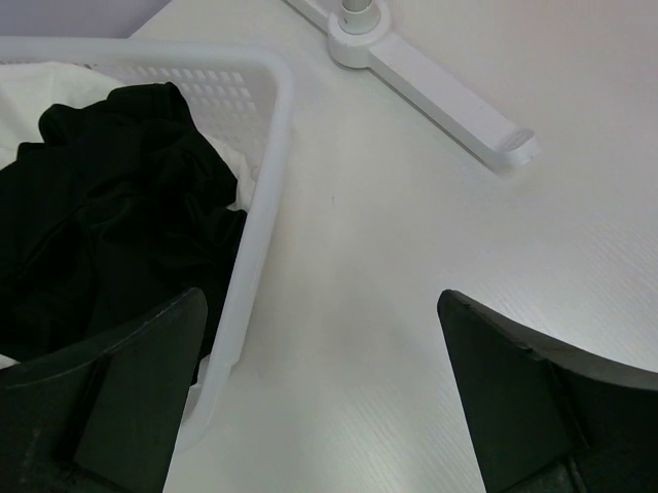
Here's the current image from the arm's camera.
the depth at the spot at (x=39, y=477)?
67 mm
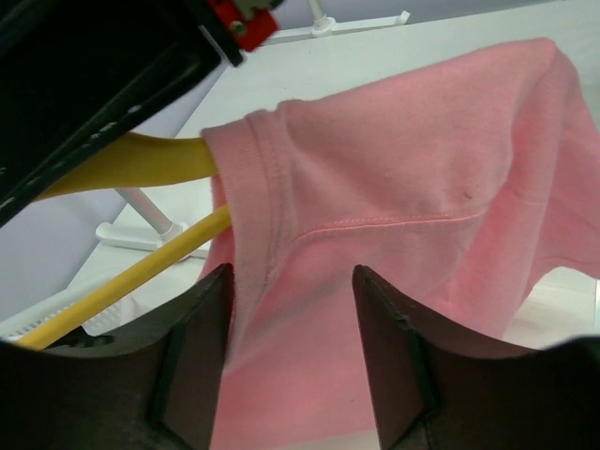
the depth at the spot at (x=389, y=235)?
146 mm
